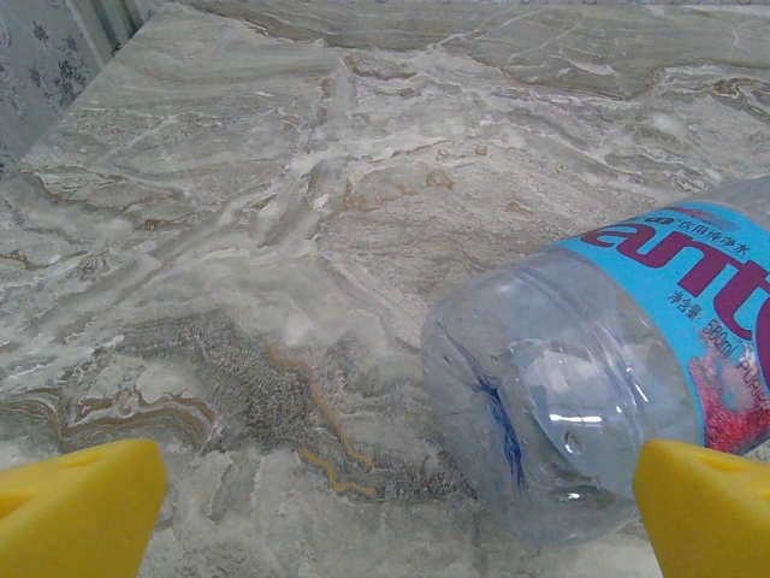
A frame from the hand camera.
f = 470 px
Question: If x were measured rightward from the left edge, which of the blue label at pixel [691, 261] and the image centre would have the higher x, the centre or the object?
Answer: the object

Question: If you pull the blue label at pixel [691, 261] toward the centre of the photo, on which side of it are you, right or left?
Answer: left

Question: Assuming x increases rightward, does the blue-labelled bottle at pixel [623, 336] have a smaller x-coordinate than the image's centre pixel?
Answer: no

